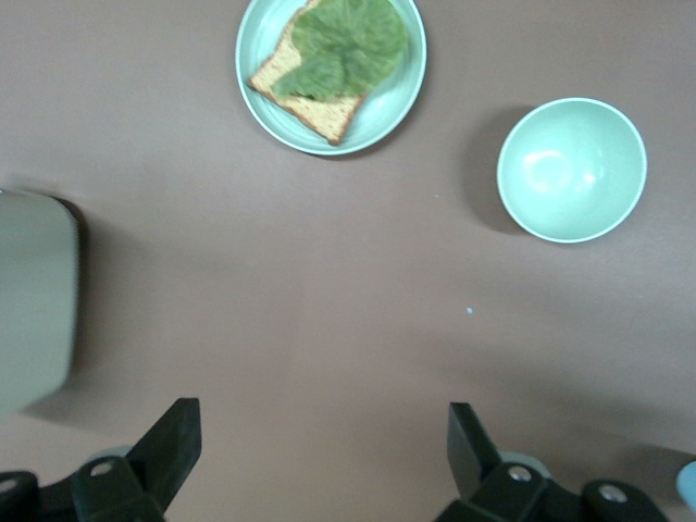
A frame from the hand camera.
Please work out how wide the pale green bowl seen at (x=571, y=169) is.
Answer: around 0.136 metres
